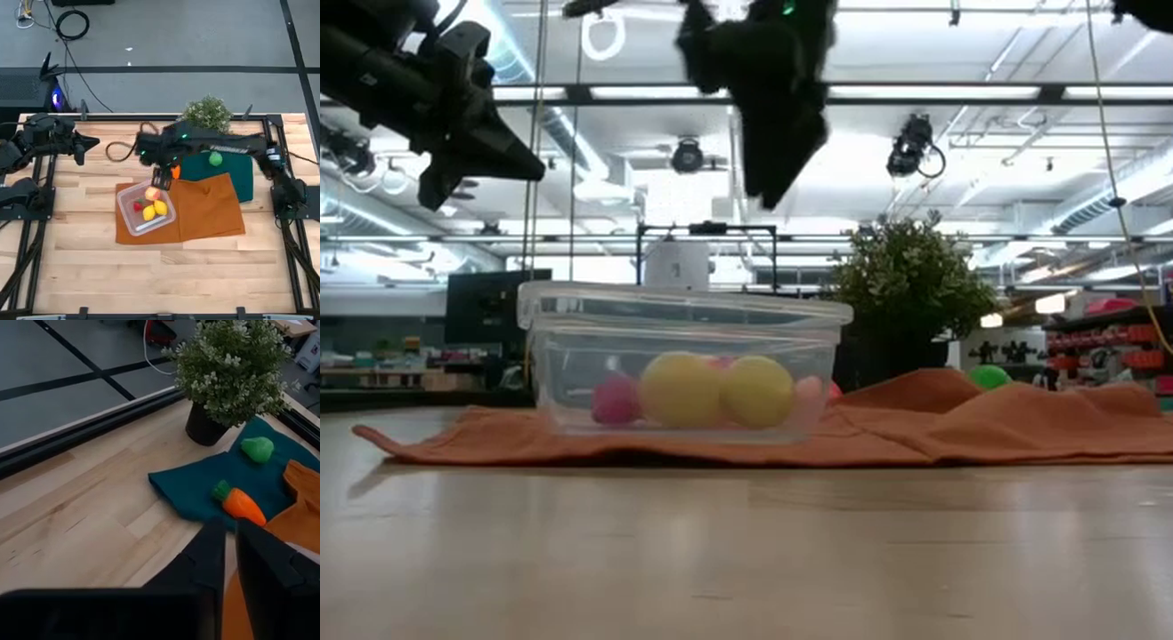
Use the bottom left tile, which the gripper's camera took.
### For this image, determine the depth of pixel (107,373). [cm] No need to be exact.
230 centimeters

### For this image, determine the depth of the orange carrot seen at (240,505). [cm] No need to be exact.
39 centimeters

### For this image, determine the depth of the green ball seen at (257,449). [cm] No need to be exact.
50 centimeters

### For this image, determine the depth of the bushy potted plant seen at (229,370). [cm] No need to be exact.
38 centimeters

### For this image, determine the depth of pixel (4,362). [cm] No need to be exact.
196 centimeters

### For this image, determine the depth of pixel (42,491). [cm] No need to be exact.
36 centimeters

